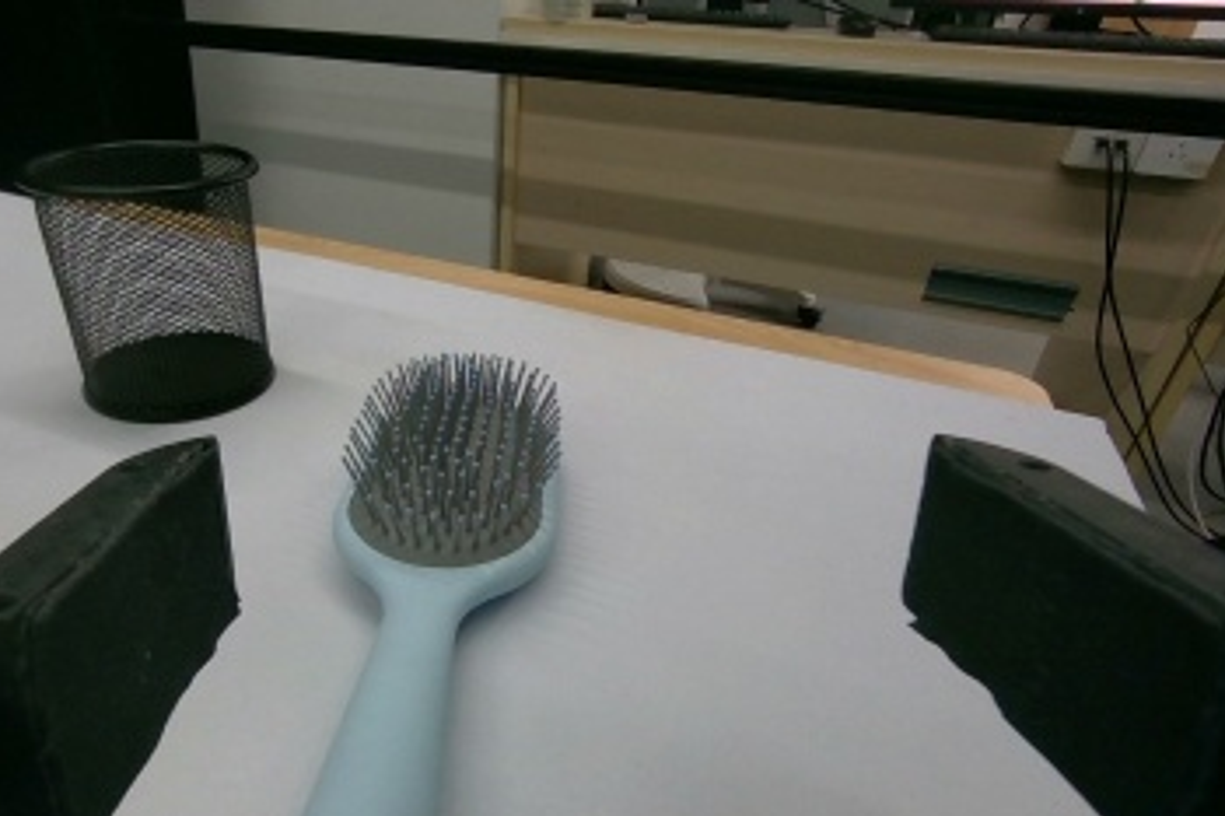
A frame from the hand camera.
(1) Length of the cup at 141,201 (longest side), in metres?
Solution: Best guess, 0.125 m.
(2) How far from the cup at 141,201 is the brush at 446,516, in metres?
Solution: Roughly 0.163 m in a straight line.
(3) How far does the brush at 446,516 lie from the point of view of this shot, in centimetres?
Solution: Looks like 22.3 cm.
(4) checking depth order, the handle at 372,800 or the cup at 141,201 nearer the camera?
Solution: That's the handle.
